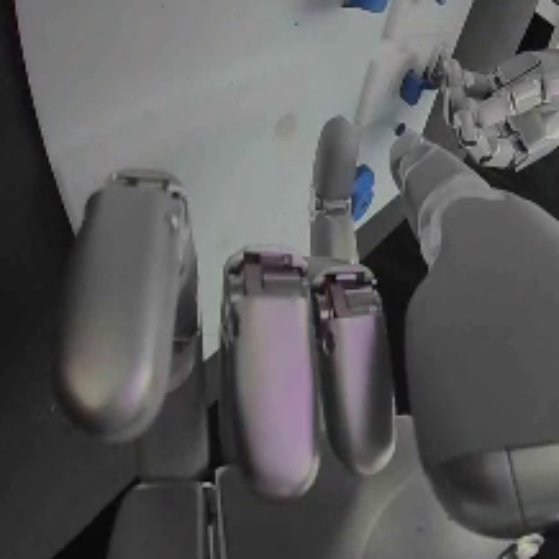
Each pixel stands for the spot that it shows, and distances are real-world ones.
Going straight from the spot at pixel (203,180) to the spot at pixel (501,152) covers 25.6cm.
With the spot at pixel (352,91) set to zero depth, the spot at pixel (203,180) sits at -4.9cm.
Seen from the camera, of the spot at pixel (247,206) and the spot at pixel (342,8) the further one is the spot at pixel (247,206).
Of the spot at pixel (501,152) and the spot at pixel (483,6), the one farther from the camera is the spot at pixel (483,6).
